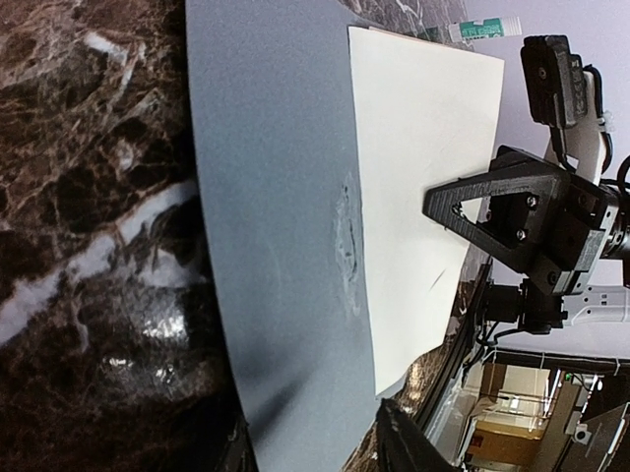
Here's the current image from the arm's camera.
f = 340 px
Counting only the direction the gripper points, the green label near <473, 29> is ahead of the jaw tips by 32.1 centimetres.
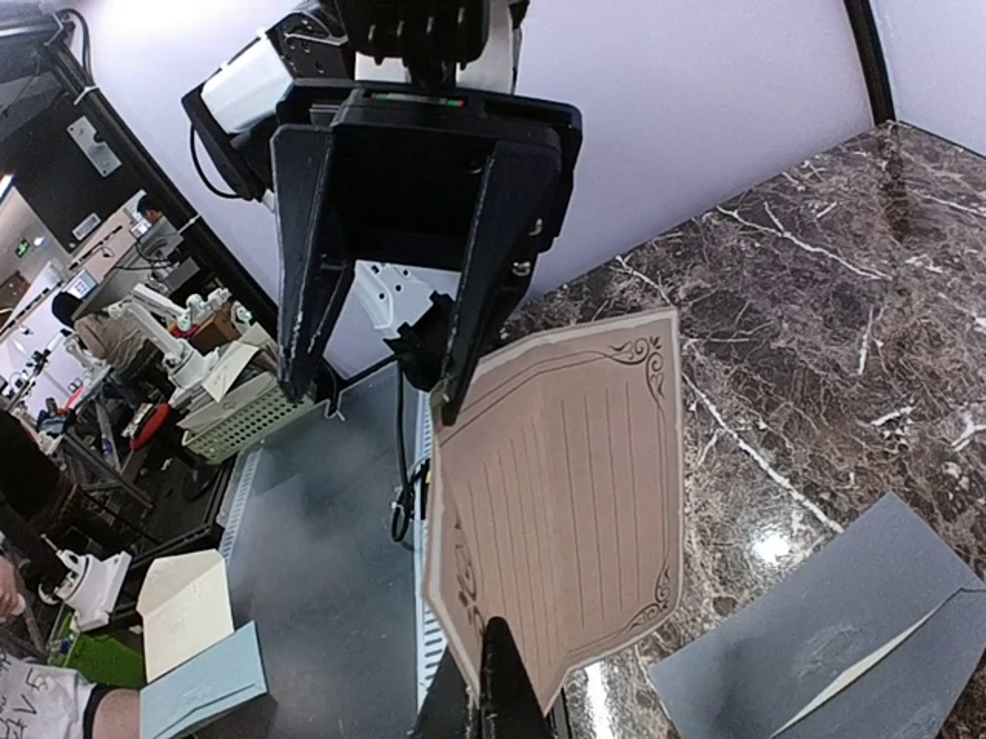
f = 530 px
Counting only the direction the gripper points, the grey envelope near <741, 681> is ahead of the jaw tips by 9.5 centimetres.
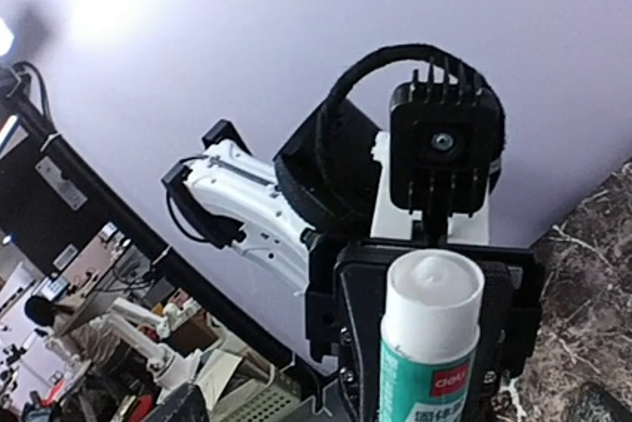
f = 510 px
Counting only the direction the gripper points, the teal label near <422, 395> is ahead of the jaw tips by 1.9 centimetres.
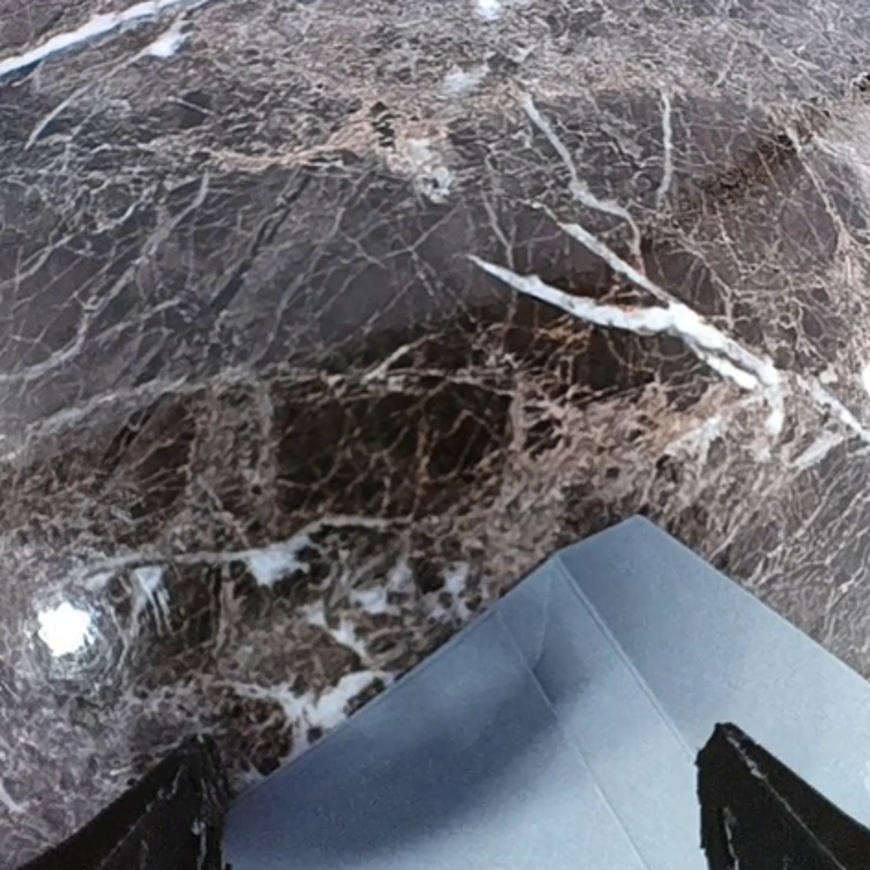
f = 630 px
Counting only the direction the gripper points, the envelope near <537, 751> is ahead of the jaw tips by 1.4 centimetres.
